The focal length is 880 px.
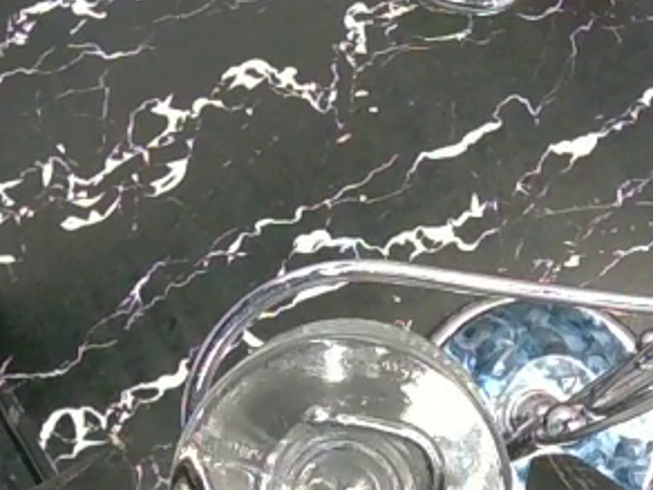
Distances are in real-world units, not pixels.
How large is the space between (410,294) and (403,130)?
9.5 cm

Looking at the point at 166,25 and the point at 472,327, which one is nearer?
the point at 472,327

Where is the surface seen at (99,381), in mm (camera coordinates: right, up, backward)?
(-124, -75, -482)

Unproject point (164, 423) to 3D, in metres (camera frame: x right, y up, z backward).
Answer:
(-0.088, -0.098, -0.475)

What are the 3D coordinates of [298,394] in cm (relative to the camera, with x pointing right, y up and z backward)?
(-0.5, -2.5, -14.4)

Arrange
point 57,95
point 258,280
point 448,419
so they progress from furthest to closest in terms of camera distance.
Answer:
1. point 57,95
2. point 258,280
3. point 448,419

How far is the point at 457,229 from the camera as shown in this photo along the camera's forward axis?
0.499m

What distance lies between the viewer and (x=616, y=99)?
51.8cm

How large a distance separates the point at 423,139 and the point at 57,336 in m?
0.233

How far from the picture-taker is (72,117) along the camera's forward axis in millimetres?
523

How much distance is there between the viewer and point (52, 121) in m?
0.523

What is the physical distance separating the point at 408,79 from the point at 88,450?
276 millimetres

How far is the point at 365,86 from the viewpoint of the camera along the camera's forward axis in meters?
0.524

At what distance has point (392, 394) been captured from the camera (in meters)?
0.143

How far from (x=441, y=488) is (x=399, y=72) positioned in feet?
1.353

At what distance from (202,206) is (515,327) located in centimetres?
18.7

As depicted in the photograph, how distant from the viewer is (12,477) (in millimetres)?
469

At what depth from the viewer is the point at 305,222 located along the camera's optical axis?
0.503m

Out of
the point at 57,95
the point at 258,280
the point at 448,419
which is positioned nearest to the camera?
the point at 448,419

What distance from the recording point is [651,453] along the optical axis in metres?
0.444

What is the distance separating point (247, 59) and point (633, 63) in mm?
225

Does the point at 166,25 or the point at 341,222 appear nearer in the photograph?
the point at 341,222

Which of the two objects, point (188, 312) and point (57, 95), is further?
point (57, 95)
